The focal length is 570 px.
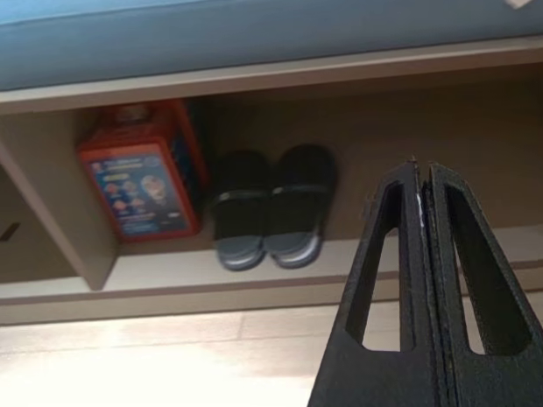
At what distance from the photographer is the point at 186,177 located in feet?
3.186

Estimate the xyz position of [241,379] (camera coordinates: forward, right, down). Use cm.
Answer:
(87.1, -4.2, 26.2)

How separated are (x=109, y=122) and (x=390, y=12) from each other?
20.54 inches

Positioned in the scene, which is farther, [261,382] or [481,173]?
[481,173]

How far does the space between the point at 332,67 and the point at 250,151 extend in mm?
479

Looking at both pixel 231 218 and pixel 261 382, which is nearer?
pixel 261 382

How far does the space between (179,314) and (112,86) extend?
1.396 feet

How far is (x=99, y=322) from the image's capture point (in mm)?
1015

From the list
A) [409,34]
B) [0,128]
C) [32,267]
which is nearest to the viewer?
[409,34]

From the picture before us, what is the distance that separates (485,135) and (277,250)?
45.4 centimetres

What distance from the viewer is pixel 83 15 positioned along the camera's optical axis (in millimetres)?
669

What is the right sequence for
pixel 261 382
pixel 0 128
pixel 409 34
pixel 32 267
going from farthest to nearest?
pixel 32 267 > pixel 261 382 > pixel 0 128 > pixel 409 34

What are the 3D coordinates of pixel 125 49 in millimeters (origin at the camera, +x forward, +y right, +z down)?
(683, -160, -175)

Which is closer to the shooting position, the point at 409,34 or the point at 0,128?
the point at 409,34

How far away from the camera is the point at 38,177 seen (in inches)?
33.07

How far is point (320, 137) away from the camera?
112.6cm

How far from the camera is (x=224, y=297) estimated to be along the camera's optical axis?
3.095ft

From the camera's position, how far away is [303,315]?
0.925 meters

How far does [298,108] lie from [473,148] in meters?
0.386

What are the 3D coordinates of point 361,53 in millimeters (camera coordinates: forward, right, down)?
(643, 103, -172)

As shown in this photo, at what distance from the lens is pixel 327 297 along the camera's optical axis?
2.973 feet

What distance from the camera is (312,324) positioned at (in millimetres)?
910

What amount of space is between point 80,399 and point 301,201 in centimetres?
45.2
